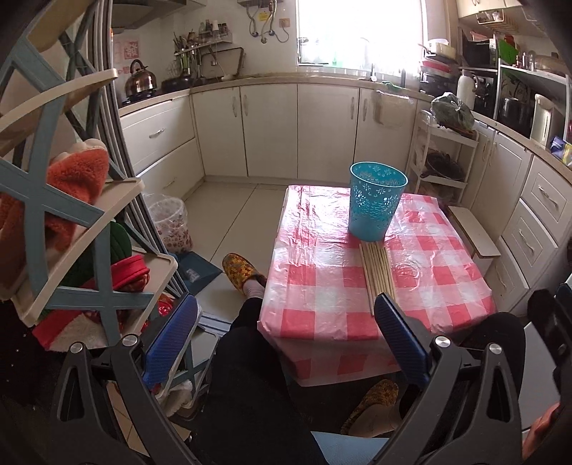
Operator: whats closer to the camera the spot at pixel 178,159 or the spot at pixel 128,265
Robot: spot at pixel 128,265
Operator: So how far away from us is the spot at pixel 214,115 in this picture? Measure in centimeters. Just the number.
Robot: 130
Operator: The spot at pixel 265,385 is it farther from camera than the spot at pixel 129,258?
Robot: yes
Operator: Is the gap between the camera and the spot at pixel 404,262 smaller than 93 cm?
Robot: yes
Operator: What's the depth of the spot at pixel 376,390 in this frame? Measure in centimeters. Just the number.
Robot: 50
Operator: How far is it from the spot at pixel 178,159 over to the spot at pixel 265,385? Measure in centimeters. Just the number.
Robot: 140
